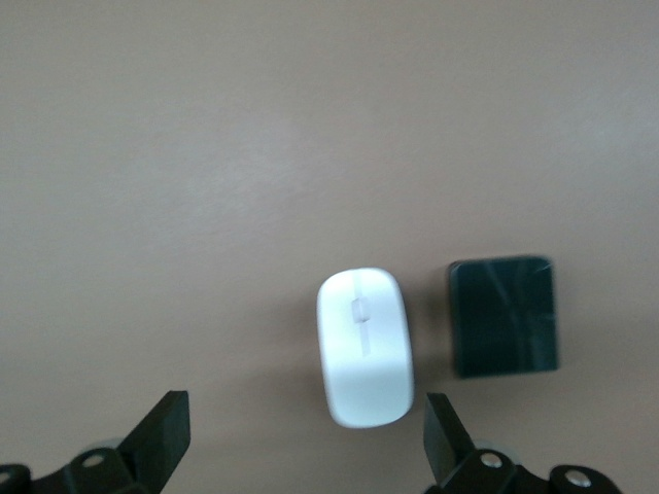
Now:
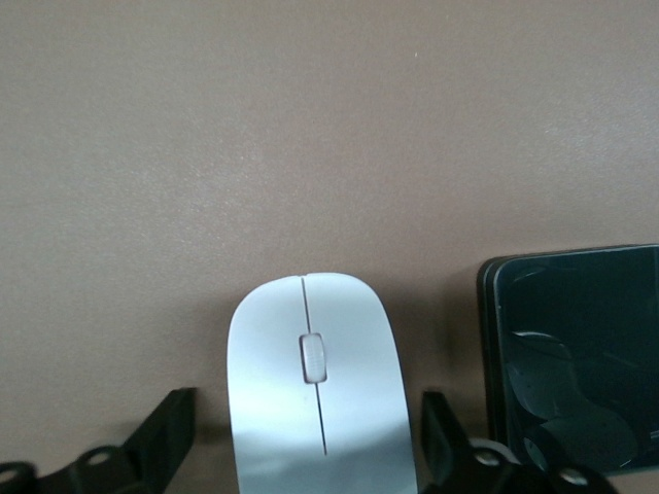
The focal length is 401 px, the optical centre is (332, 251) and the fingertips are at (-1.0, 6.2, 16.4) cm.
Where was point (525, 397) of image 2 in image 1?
[471, 347]
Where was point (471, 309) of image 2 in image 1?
[443, 291]
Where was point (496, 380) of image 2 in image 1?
[456, 335]
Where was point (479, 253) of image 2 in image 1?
[448, 258]
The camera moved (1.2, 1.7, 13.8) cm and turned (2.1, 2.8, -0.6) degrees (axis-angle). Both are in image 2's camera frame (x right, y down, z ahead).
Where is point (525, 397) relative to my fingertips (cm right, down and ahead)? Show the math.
In image 1: (471, 347)
Lens distortion: small
With the camera's turn undone = (471, 347) rotated by (-2.1, -2.8, 0.6) degrees = (450, 362)
Shift in x = 450 - 525 = -75 px
Pixels from centre = 450 - 332 = 118 px
Depth = (focal length × move right - pixels from centre × move ahead) / shift = (401 × 1.2 - 118 × 13.8) / (-75) = (481.2 - 1628.4) / (-75) = -1147.2 / (-75) = 15.3 cm
Right of the camera ≈ 7.5 cm
Down from the camera ≈ 5.7 cm
Offset = (right, down, depth) - fingertips = (7.5, 5.7, 15.3) - (-1.0, 6.2, 16.4) = (8.5, -0.5, -1.1) cm
Between the fingers? no
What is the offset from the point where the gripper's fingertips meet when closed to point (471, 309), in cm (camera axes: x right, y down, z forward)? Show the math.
In image 1: (443, 291)
Lens distortion: small
With the camera's turn undone = (443, 291) rotated by (-2.1, -2.8, 0.6) degrees = (422, 306)
Shift in x = 422 - 471 = -49 px
Pixels from centre = 422 - 332 = 90 px
Depth = (focal length × move right - pixels from centre × move ahead) / shift = (401 × 1.2 - 90 × 13.8) / (-49) = (481.2 - 1242) / (-49) = -760.8 / (-49) = 15.5 cm
Right of the camera = (x - centre x) × depth / focal length = (471 - 332) × 15.5 / 401 = 5.4 cm
Down from the camera = (y - centre y) × depth / focal length = (309 - 251) × 15.5 / 401 = 2.2 cm
Offset = (right, down, depth) - fingertips = (5.4, 2.2, 15.5) - (-1.0, 6.2, 16.4) = (6.4, -4.0, -0.9) cm
Between the fingers? no
